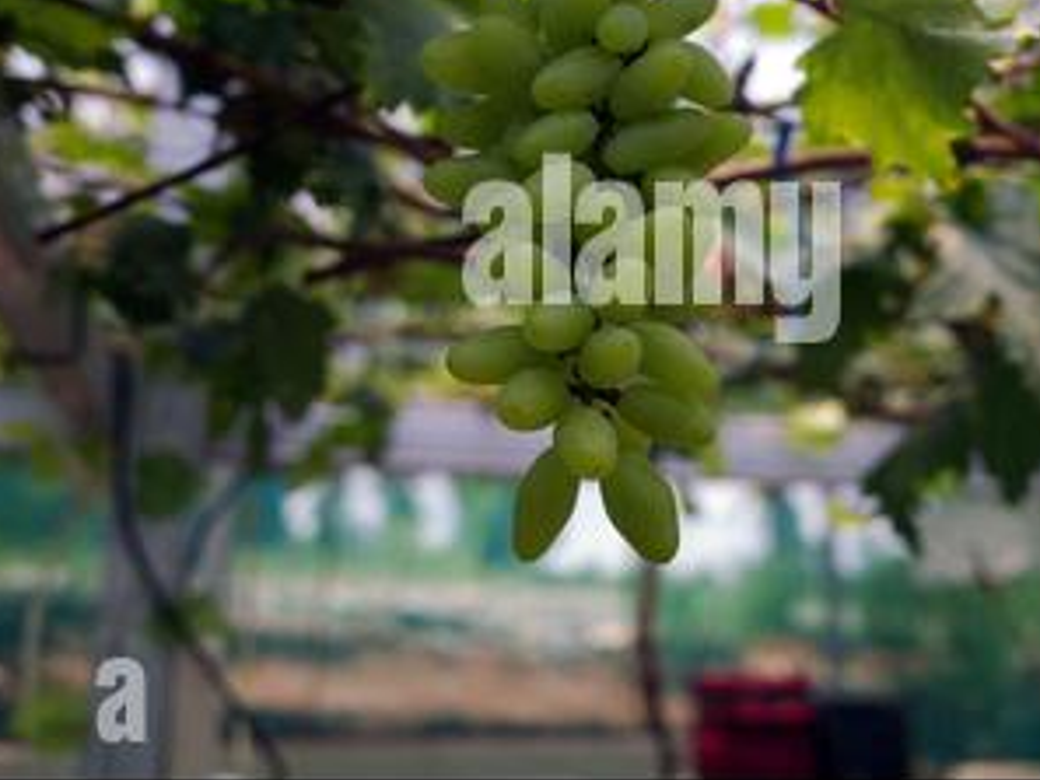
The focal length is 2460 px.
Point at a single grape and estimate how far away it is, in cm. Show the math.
Location: (544, 505)
Edges: (527, 561), (558, 456)
Size in pixels = √((558 − 527)² + (561 − 456)²) = 109 px
Real size ≈ 3.4 cm
Distance from the camera = focal length × real size ÷ size in pixels = 2460 × 3.4 ÷ 109 = 76.7 cm
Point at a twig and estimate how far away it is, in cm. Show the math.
Location: (148, 568)
Edges: (113, 355), (274, 778)
Size in pixels = √((274 − 113)² + (778 − 355)²) = 453 px
Real size ≈ 34.7 cm
Distance from the camera = focal length × real size ÷ size in pixels = 2460 × 34.7 ÷ 453 = 188.4 cm
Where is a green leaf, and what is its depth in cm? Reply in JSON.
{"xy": [898, 40], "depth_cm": 103.1}
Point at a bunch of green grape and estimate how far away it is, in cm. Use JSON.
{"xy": [607, 131], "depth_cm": 82.0}
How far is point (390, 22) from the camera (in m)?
1.073
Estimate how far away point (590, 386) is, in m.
0.769
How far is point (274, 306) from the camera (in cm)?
143.7
